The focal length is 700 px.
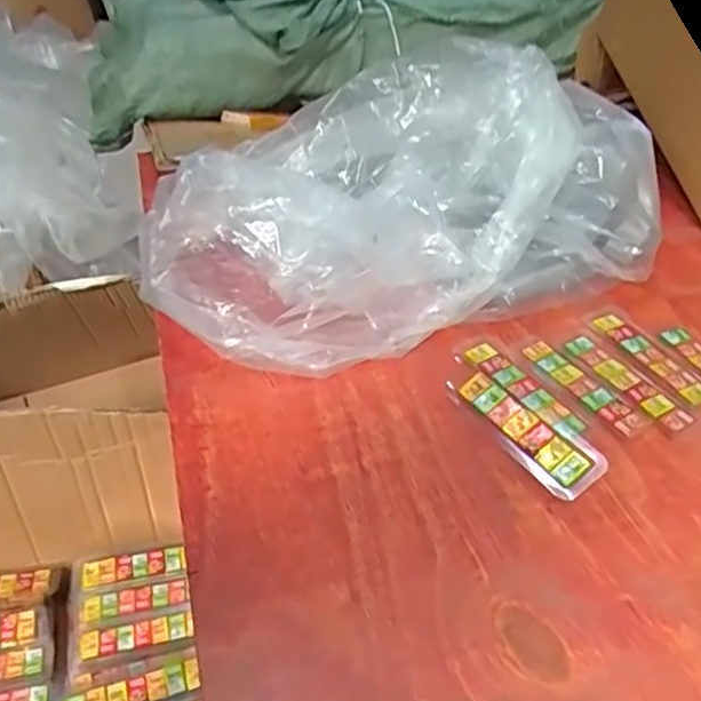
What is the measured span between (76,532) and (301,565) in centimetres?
39.0

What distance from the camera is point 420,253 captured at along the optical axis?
2.077 feet

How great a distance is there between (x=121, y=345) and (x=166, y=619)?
1.857 ft

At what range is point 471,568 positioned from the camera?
452mm

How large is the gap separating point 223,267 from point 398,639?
31.2cm

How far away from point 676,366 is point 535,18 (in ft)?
2.072

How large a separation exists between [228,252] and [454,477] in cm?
26.1

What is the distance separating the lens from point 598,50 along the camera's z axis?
1.007 meters

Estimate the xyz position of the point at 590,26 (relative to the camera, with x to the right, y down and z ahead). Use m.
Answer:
(0.342, -0.461, 0.992)

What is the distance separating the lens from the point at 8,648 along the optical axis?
0.694 m

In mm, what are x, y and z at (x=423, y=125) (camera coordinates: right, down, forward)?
(70, -215, 665)

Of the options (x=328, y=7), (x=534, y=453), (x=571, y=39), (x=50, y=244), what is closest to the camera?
(x=534, y=453)

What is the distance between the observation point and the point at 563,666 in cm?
40.5

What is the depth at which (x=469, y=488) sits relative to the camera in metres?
0.501

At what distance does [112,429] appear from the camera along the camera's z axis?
65.7 centimetres

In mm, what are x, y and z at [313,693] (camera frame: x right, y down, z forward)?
(-20, 192, 389)

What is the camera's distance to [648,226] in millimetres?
673

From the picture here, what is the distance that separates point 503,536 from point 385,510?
8.2 cm

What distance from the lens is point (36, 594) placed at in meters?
0.739

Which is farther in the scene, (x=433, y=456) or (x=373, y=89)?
(x=373, y=89)

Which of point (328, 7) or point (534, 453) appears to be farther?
point (328, 7)

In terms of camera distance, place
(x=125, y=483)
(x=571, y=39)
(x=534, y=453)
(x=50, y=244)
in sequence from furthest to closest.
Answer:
(x=50, y=244)
(x=571, y=39)
(x=125, y=483)
(x=534, y=453)

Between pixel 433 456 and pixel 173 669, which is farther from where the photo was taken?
pixel 173 669
